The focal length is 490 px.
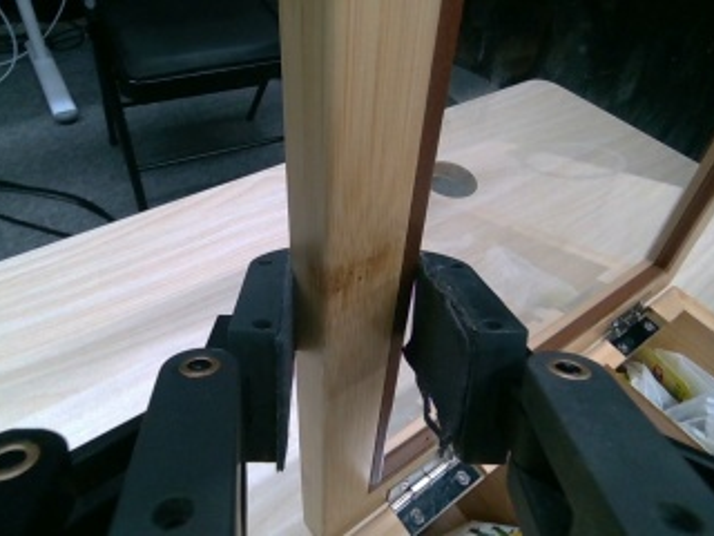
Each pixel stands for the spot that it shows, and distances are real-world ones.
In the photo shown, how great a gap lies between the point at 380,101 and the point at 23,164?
1.508m

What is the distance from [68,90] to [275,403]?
5.831 feet

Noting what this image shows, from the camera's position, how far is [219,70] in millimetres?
940

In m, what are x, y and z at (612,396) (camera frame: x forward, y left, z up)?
(0.069, -0.035, -0.017)

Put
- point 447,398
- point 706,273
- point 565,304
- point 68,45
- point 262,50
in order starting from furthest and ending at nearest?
point 68,45, point 262,50, point 706,273, point 565,304, point 447,398

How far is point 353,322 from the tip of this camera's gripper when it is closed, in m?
0.021

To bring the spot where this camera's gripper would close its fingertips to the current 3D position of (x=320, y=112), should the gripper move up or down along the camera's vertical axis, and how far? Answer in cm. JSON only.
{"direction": "up", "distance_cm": 3.0}

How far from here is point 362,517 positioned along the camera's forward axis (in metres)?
0.164

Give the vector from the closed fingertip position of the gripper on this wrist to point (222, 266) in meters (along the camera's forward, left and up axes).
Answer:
(0.211, 0.093, 0.008)

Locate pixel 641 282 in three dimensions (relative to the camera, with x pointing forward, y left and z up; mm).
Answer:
(249, -139, -7)

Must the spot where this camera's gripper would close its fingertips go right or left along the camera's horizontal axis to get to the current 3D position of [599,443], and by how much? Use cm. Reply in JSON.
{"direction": "right", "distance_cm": 2.9}

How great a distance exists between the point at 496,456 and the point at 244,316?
0.049 m

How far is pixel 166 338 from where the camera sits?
28.2 cm

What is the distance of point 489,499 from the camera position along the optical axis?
0.660 ft

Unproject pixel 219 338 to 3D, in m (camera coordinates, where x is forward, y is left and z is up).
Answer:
(0.079, 0.023, -0.012)

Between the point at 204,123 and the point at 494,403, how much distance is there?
1518 mm

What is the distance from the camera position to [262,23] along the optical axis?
40.82 inches

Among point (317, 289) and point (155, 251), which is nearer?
point (317, 289)

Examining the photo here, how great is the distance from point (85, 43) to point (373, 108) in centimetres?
206.1

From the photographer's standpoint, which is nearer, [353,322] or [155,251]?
[353,322]

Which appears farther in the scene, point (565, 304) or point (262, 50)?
point (262, 50)

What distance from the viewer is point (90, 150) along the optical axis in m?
1.315

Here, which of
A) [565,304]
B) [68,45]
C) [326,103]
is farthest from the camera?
[68,45]

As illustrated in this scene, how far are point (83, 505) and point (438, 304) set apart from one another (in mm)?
63

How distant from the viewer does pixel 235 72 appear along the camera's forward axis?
37.79 inches

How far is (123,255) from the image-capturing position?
31.8 centimetres

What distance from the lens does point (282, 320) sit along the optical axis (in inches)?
3.19
